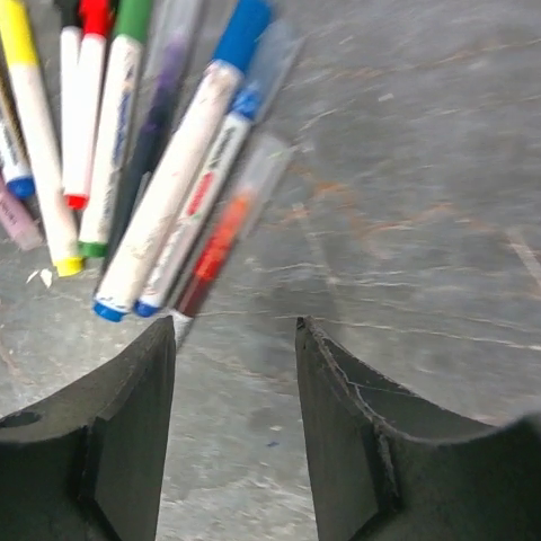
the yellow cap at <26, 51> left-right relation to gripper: left
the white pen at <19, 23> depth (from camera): 0.209 m
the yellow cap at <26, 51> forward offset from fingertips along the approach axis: 0.124 m
